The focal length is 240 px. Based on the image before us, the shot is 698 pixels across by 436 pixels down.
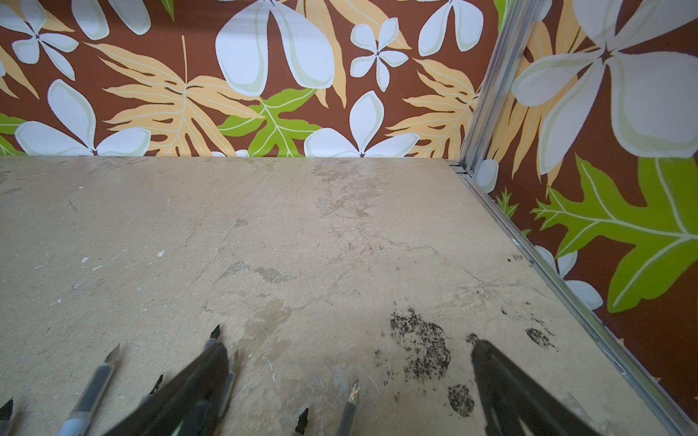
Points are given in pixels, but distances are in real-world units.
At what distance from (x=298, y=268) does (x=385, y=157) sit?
1.063ft

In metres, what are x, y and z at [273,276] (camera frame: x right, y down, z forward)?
(-0.075, 0.057, 0.249)

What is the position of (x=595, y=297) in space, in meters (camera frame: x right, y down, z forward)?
(0.289, 0.088, 0.287)

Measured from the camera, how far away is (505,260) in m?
0.281

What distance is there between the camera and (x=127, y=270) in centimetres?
24.5

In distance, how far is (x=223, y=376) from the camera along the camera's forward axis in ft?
0.312

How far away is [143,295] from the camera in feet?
0.740

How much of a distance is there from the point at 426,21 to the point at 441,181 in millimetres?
233

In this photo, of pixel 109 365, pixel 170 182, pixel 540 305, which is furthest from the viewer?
pixel 170 182

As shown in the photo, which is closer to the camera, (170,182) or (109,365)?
(109,365)

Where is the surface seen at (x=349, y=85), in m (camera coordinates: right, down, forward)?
(0.002, -0.213, 0.425)

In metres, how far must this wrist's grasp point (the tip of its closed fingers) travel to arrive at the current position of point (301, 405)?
0.107

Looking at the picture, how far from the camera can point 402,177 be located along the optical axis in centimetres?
41.6

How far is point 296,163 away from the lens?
0.434 metres

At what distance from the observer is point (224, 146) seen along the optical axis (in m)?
0.470

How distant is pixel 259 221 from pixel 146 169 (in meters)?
0.240

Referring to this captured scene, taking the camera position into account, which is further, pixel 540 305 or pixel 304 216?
pixel 304 216

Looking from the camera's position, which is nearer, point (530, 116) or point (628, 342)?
point (628, 342)

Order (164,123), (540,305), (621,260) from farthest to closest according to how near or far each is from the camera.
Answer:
(164,123) → (621,260) → (540,305)

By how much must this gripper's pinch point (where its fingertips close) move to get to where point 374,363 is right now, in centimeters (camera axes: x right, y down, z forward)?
(2.2, 5.6, 9.7)

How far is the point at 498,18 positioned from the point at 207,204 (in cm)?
50.9

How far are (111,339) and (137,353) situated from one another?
0.029m

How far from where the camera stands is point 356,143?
0.485 meters

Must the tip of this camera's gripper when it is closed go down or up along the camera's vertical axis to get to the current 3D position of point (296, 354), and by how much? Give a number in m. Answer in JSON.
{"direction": "down", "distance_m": 0.051}

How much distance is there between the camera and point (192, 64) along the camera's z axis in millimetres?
390

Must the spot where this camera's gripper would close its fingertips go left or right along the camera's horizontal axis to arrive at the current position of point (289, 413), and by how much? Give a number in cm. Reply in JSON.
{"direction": "left", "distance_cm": 3.8}

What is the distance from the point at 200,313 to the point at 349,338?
5.21 inches
